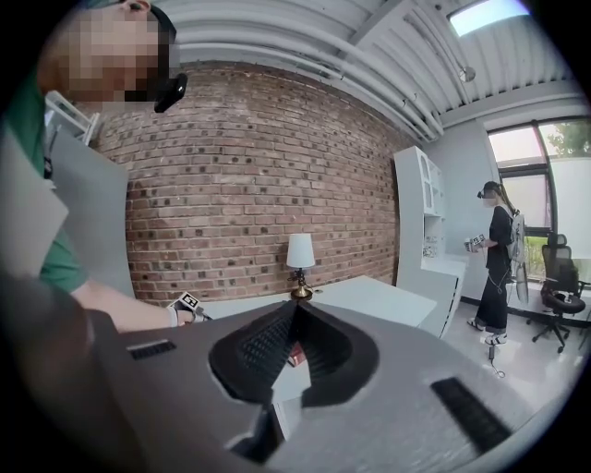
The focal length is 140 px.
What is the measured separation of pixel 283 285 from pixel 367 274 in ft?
2.53

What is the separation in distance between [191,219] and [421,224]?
1699 mm

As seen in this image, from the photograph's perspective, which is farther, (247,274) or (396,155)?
(396,155)

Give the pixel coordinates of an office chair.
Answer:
(559, 296)

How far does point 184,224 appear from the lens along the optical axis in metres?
0.62

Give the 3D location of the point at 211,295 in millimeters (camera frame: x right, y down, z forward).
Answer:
(-495, 367, 677)

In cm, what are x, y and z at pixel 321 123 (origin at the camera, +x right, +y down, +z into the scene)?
(18.2, -84.2, 91.7)

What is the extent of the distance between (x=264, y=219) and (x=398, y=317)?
0.85 metres

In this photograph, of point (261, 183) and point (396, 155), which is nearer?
point (261, 183)

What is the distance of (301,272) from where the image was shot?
768 millimetres

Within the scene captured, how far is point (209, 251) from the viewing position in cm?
67.6

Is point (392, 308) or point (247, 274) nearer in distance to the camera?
point (392, 308)

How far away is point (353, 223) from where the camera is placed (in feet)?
3.42

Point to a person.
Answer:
(498, 260)

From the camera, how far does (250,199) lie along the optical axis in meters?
0.76

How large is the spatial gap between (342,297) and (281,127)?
1.15 m

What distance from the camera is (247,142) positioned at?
73.0 centimetres

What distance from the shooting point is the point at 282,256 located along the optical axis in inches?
32.87

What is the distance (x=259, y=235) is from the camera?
2.561 ft
